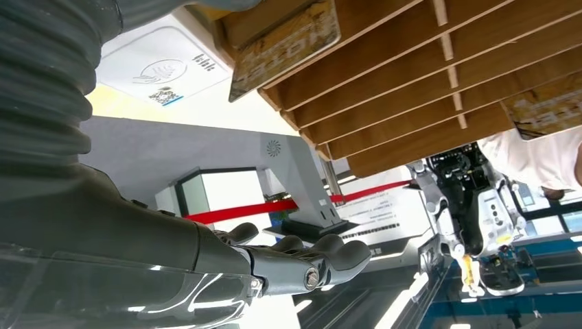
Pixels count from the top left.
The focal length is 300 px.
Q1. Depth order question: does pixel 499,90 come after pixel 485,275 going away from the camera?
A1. Nope.

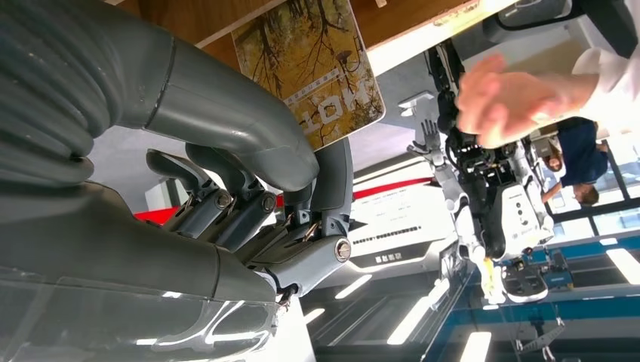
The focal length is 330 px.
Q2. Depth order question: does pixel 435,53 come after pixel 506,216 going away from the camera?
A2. Yep.

